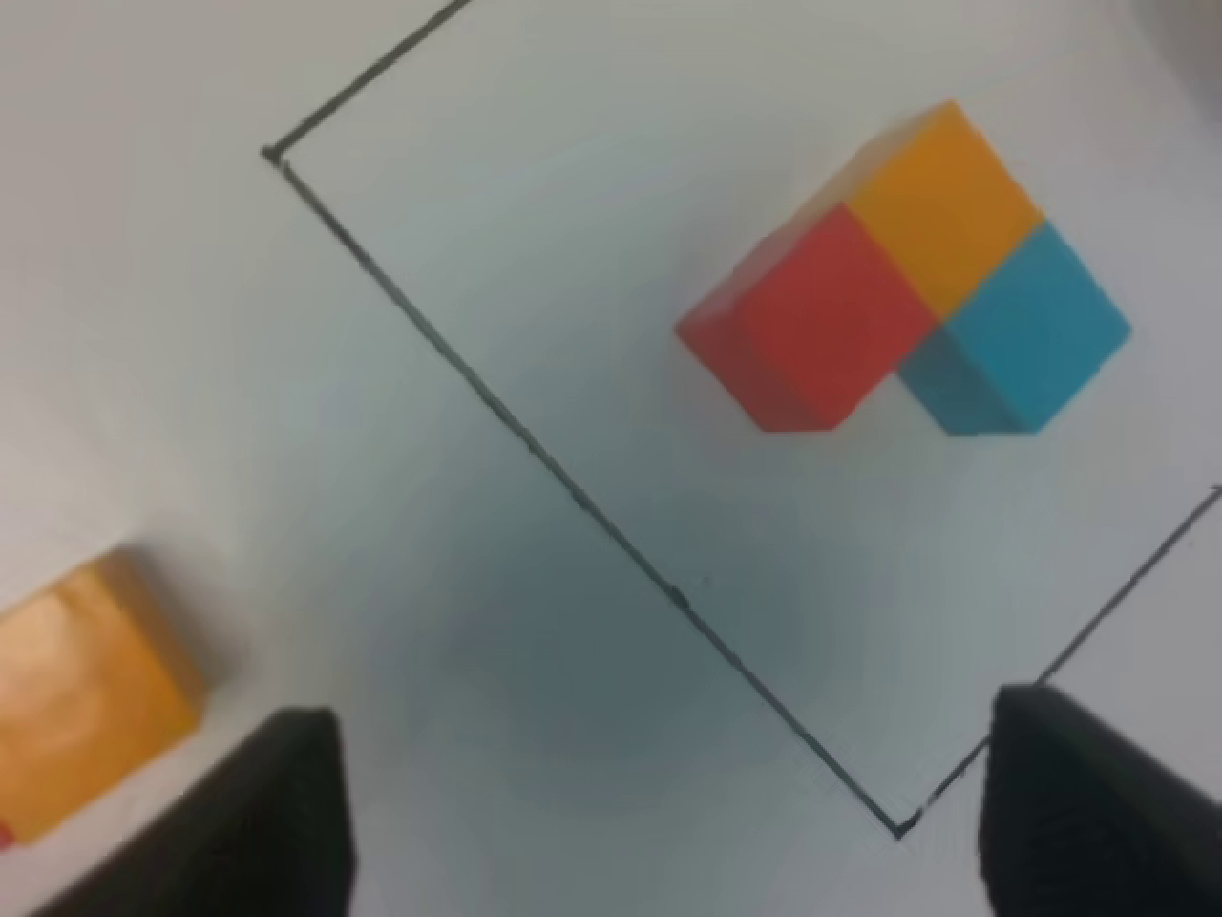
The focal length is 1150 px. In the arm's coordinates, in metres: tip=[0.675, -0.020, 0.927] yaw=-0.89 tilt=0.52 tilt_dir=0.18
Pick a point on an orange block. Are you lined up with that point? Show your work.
Orange block: at (86, 698)
Where the gripper would land: (442, 630)
Gap right in the picture ≈ -0.075 m
Gap up in the picture ≈ -0.008 m
Picture right, in the arm's axes = (cos(yaw), sin(yaw)) = (cos(-0.89), sin(-0.89)) = (0.629, -0.777)
Picture up, in the arm's axes = (-sin(yaw), cos(yaw)) = (0.777, 0.629)
Move = gap right · picture right + gap up · picture up = -0.075 · (0.629, -0.777) + (-0.008) · (0.777, 0.629) = (-0.053, 0.053) m
Target = tip + move = (0.675, -0.020) + (-0.053, 0.053) = (0.622, 0.033) m
Distance to move = √((-0.053)² + 0.053²) = 0.075 m
Lined up (within 0.02 m)? 0.075 ≥ 0.02, so no
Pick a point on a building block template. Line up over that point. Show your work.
Building block template: at (898, 268)
Where the gripper would land: (442, 630)
Gap right in the picture ≈ 0.102 m
Gap up in the picture ≈ 0.086 m
Picture right, in the arm's axes = (cos(yaw), sin(yaw)) = (cos(-0.89), sin(-0.89)) = (0.629, -0.777)
Picture up, in the arm's axes = (-sin(yaw), cos(yaw)) = (0.777, 0.629)
Move = gap right · picture right + gap up · picture up = 0.102 · (0.629, -0.777) + 0.086 · (0.777, 0.629) = (0.131, -0.025) m
Target = tip + move = (0.675, -0.020) + (0.131, -0.025) = (0.806, -0.045) m
Distance to move = √(0.131² + (-0.025)²) = 0.133 m
Lined up already (within 0.02 m)? 0.133 ≥ 0.02, so no
